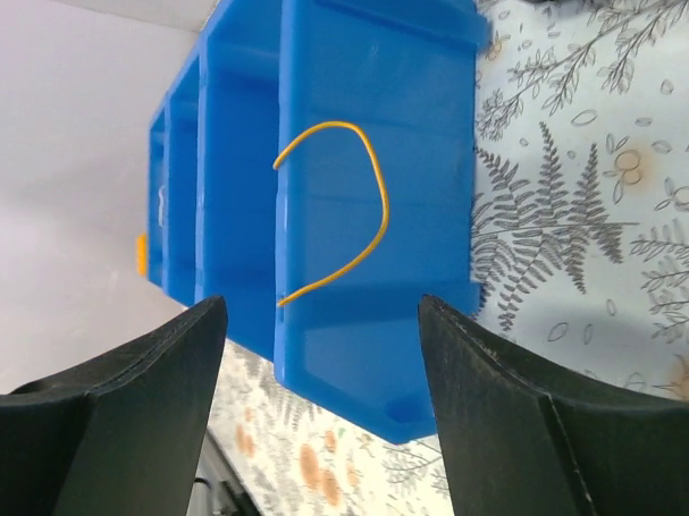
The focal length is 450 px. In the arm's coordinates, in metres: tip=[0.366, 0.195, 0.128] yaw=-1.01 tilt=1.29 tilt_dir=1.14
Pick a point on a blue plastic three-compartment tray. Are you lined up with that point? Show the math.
Blue plastic three-compartment tray: pixel (299, 50)
Where the gripper would land if it went straight down: (543, 299)
Gap right in the picture ≈ -0.021 m
Gap up in the picture ≈ 0.100 m
Picture right, in the arm's axes = (cos(yaw), sin(yaw)) = (cos(-1.01), sin(-1.01)) = (0.532, -0.847)
Picture up, in the arm's axes = (-sin(yaw), cos(yaw)) = (0.847, 0.532)
Move = gap right * picture right + gap up * picture up = -0.021 * (0.532, -0.847) + 0.100 * (0.847, 0.532) = (0.074, 0.071) m
New position = tip + move = (0.366, 0.195) + (0.074, 0.071) = (0.440, 0.266) m
Length of the move = sqrt(0.074^2 + 0.071^2) = 0.103 m
Lined up (within 0.02 m)? 0.103 >= 0.02, so no
